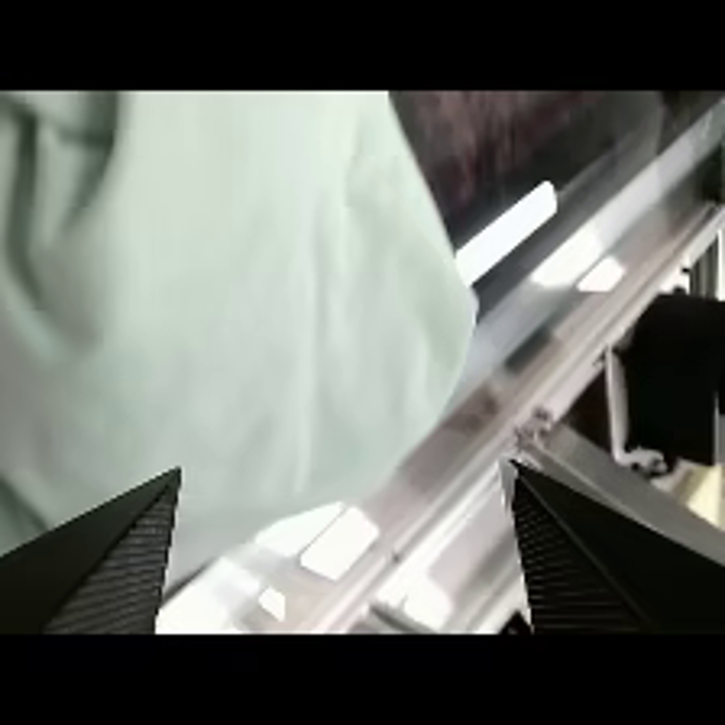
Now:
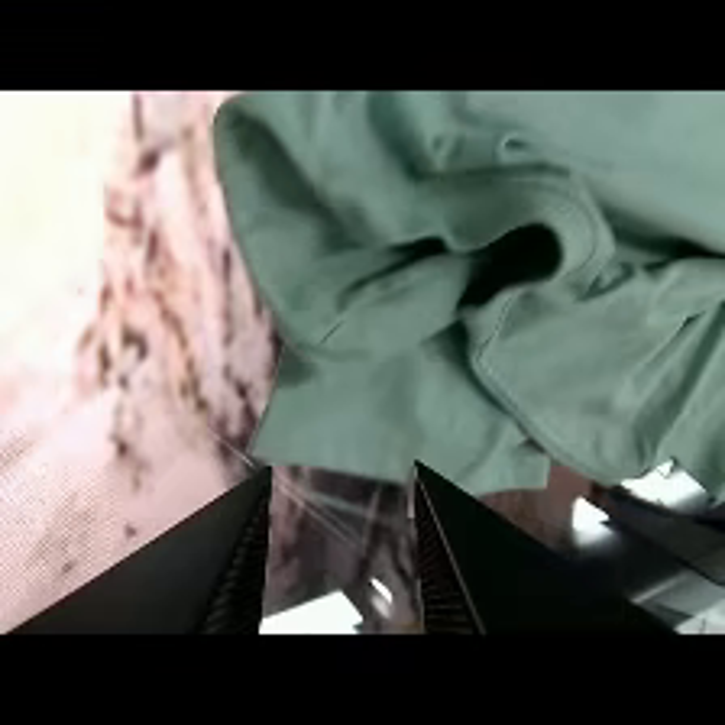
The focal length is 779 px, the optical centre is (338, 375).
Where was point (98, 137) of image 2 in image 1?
out of view
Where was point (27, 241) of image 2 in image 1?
out of view
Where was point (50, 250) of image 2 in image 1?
out of view
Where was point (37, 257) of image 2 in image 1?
out of view
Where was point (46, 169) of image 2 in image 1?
out of view
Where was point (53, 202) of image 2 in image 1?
out of view
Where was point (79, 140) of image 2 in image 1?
out of view
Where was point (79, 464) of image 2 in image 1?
out of view
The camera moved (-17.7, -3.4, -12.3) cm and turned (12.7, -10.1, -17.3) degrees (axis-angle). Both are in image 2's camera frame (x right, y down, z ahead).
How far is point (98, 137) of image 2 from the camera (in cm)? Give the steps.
Same point in image 1: out of view, so can't triangulate
Estimated depth ≈ 25.5 cm
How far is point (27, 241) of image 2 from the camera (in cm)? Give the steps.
Same point in image 1: out of view, so can't triangulate
Estimated depth ≈ 25.2 cm
